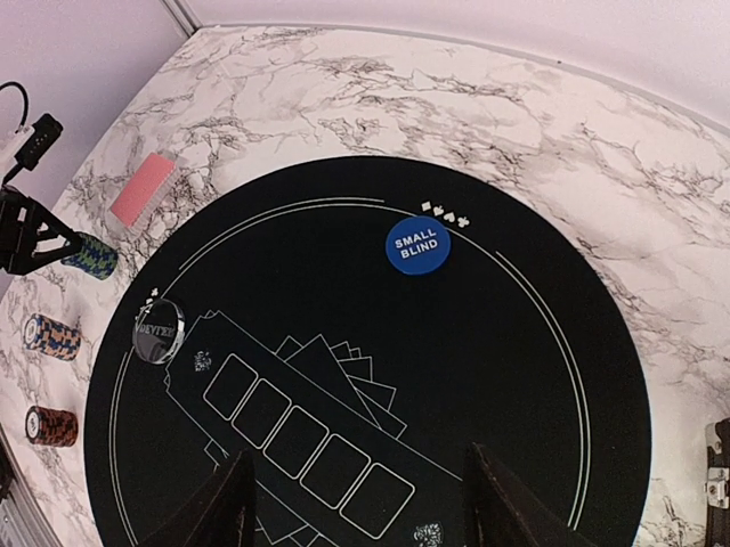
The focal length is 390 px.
The camera sees the spot at (97, 394) at a depth of 32.6 cm.
Comparing how far the spot at (453, 41) and the spot at (306, 468) are from the camera, the farther is the spot at (453, 41).
Straight-line distance, the spot at (603, 254) to the spot at (453, 41): 29.5 cm.
The spot at (576, 272) is at a depth of 25.1 cm.
The estimated depth of the spot at (603, 254) from the camera is 25.2 cm.
The additional distance from the camera to the spot at (622, 95), beyond the spot at (611, 417), is 9.3 cm.
